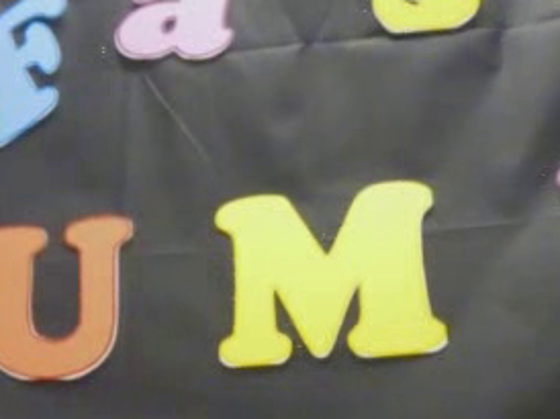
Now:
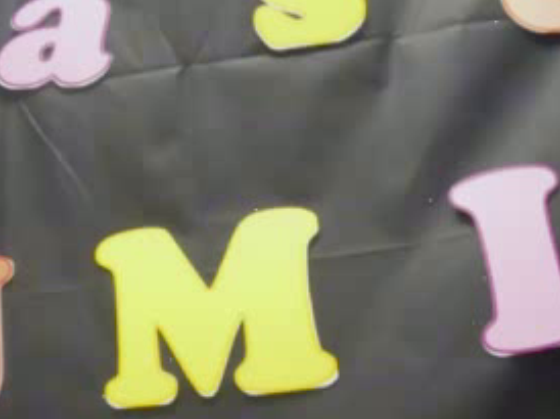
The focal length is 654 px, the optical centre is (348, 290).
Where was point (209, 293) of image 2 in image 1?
[326, 259]
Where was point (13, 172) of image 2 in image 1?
[134, 138]
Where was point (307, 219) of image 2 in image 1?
[422, 193]
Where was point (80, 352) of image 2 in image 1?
[197, 311]
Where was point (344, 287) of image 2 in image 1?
[455, 258]
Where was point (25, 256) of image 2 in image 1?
[144, 218]
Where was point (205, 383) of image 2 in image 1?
[319, 344]
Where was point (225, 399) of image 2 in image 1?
[338, 360]
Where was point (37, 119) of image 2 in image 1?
[159, 88]
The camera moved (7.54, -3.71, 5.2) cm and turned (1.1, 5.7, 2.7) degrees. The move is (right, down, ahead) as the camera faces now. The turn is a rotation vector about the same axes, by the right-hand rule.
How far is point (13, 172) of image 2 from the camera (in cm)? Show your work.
In image 1: (134, 138)
Lens distortion: too large to triangulate
Estimated depth ≈ 100.9 cm
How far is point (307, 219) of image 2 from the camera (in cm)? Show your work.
In image 1: (422, 193)
Lens distortion: too large to triangulate
Estimated depth ≈ 100.5 cm
